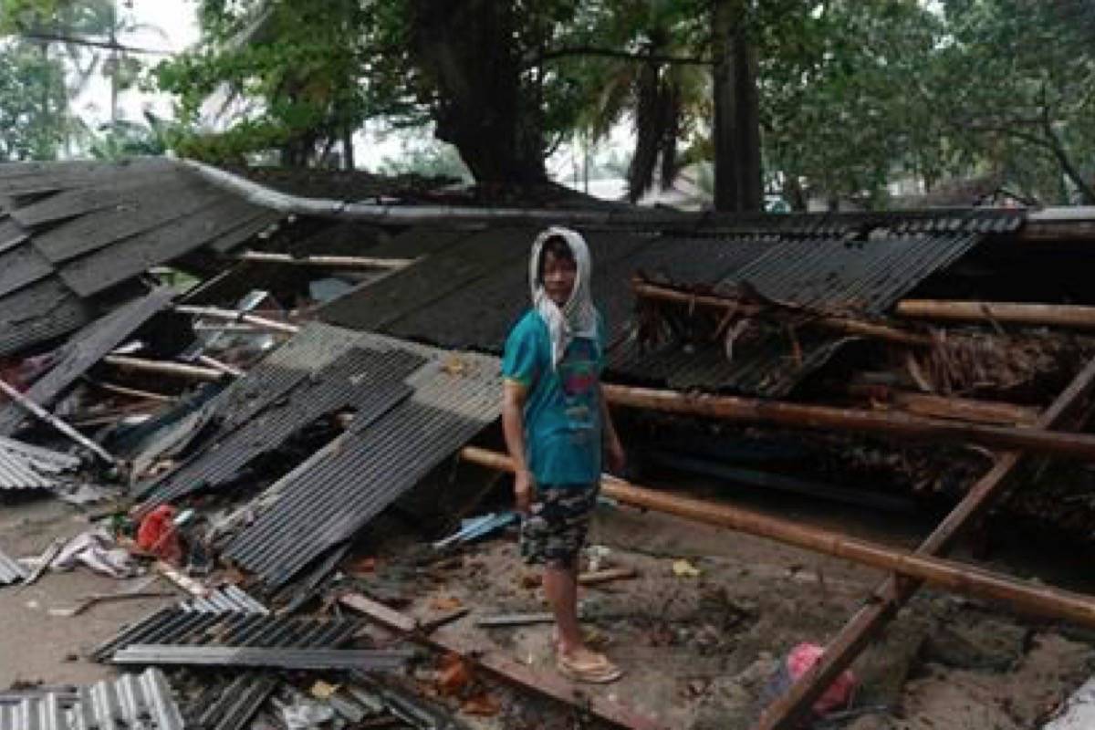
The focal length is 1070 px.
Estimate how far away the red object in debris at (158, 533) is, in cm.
572.7
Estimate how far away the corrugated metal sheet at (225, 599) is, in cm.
485.2
